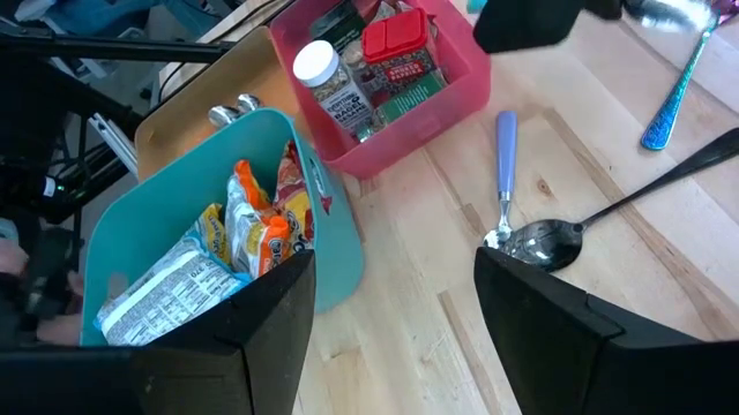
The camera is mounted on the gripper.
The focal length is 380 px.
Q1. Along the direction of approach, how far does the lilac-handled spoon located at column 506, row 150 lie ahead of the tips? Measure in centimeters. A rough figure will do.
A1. 25 cm.

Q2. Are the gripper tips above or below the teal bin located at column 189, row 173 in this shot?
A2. Below.

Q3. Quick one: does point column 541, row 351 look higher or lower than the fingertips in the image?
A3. Lower.

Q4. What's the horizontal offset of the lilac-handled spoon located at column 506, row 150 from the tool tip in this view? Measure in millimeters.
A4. Right by 120 mm.

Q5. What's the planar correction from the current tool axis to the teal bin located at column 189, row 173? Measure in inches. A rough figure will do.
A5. Left by 8 in, then down by 2 in.

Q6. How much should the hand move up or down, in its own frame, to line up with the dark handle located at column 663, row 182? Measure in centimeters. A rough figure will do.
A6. Down by 3 cm.

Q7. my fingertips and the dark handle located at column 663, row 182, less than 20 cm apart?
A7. No.

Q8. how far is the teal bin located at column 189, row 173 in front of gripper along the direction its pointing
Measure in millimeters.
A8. 293 mm.

